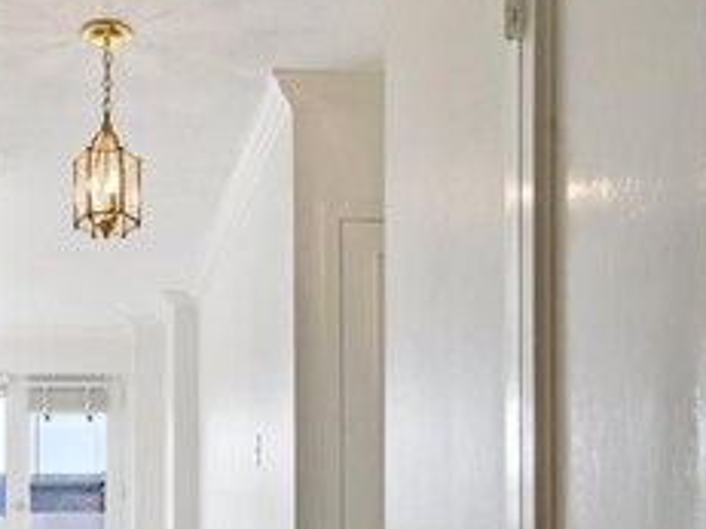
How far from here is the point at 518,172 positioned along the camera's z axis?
1.46 m

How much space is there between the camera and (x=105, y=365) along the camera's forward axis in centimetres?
882

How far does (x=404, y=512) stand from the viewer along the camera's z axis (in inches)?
78.0

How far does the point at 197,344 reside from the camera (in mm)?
6986

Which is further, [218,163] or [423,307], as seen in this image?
[218,163]

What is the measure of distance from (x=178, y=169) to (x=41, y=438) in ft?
16.2

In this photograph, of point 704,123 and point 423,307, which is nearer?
point 704,123

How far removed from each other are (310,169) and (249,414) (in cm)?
127

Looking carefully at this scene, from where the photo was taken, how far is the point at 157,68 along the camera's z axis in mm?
3238

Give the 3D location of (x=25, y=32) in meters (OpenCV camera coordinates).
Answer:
(-0.89, -0.63, 2.92)

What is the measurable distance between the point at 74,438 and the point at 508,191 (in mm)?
7770

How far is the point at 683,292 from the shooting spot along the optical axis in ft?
3.47

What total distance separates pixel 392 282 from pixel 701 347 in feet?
3.74

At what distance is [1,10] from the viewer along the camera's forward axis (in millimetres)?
2777

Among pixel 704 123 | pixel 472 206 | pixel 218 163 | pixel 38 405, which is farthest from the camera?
pixel 38 405

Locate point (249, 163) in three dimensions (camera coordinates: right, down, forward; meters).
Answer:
(-0.41, -0.38, 4.15)

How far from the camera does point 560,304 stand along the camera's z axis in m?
1.33

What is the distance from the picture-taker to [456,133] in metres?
1.75

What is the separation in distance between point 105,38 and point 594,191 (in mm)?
1996

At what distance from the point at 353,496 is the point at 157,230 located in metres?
2.49

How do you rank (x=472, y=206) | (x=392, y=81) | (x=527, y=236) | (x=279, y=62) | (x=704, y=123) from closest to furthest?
1. (x=704, y=123)
2. (x=527, y=236)
3. (x=472, y=206)
4. (x=392, y=81)
5. (x=279, y=62)

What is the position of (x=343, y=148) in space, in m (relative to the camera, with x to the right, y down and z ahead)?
(-0.04, -0.35, 3.42)
